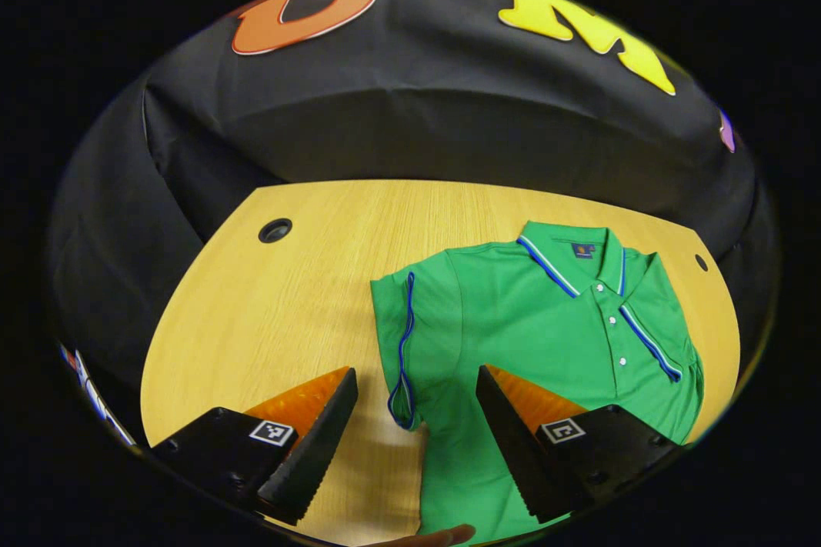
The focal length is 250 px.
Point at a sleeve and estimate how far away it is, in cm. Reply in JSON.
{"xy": [417, 301], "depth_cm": 22.2}
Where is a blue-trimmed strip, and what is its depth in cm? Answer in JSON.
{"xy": [403, 384], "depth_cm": 17.4}
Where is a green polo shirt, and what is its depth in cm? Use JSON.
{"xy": [550, 305], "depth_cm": 21.9}
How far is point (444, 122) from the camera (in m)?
0.277
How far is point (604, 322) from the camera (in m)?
0.200
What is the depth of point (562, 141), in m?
0.271
